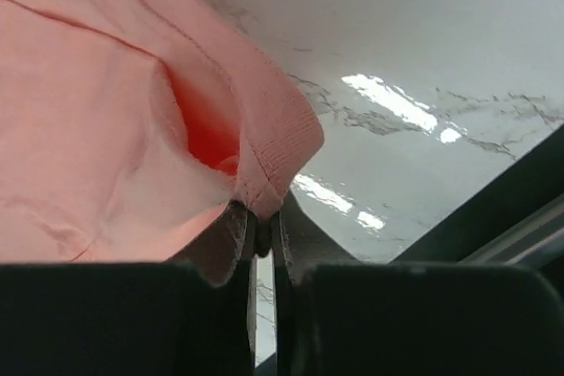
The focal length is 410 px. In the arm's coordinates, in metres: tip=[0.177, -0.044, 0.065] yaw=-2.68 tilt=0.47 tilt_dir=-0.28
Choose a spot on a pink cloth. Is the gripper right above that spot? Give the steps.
Pink cloth: at (108, 112)
Going straight down, the gripper lands at: (306, 113)
Error right in the picture ~ -0.114 m
Error up in the picture ~ -0.017 m
Picture right, in the arm's axes = (cos(yaw), sin(yaw)) = (cos(-2.68), sin(-2.68)) = (-0.895, -0.445)
Picture up, in the arm's axes = (-sin(yaw), cos(yaw)) = (0.445, -0.895)
Move = error right * picture right + error up * picture up = -0.114 * (-0.895, -0.445) + (-0.017) * (0.445, -0.895) = (0.094, 0.066) m
New position = tip + move = (0.177, -0.044) + (0.094, 0.066) = (0.271, 0.022) m
Length of the move = sqrt(0.094**2 + 0.066**2) = 0.115 m
Lined up (within 0.02 m)? 0.115 >= 0.02, so no
